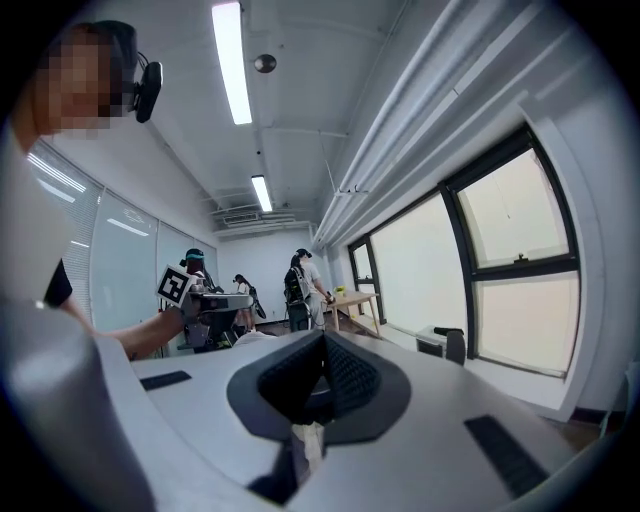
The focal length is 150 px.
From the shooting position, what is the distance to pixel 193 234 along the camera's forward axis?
2.608 m

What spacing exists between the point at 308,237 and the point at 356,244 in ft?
5.638

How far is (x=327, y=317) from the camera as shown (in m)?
3.595

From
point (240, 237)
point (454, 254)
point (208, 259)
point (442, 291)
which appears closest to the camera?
point (454, 254)

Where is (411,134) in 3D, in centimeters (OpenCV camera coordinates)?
(63.4, -87.4, 82.2)

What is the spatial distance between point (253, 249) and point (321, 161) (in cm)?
291.8

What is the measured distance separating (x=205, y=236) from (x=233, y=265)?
3.627 ft

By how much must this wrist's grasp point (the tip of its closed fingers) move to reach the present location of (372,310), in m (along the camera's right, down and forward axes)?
(0.745, 0.778, 2.036)

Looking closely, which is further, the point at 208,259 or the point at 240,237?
the point at 240,237

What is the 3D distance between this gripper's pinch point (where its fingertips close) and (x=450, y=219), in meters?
1.551

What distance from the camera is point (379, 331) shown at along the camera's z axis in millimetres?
2240

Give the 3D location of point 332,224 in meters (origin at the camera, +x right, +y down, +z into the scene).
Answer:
(0.153, -0.529, 2.533)

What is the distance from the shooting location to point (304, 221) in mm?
4029

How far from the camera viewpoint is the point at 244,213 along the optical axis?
3.516 metres

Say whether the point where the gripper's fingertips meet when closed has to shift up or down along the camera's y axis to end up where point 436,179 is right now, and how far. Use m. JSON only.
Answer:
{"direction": "up", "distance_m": 0.728}

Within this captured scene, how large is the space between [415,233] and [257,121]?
2616 mm

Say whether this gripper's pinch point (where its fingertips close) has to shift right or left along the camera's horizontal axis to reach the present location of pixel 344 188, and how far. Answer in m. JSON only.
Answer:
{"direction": "right", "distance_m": 0.230}

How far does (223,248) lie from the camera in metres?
3.862

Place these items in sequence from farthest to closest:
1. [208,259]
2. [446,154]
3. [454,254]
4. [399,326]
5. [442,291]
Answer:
[208,259], [399,326], [442,291], [454,254], [446,154]

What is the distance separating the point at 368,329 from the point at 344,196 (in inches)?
87.21

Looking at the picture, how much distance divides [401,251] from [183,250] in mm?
3763

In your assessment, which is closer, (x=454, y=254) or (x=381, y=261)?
(x=454, y=254)

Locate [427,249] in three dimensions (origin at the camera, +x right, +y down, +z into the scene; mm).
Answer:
(1162, -67, 1492)

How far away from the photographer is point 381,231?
233.0cm

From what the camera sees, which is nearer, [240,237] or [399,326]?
[399,326]

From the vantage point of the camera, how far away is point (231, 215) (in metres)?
3.419

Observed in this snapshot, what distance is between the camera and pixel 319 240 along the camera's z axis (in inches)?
136.33
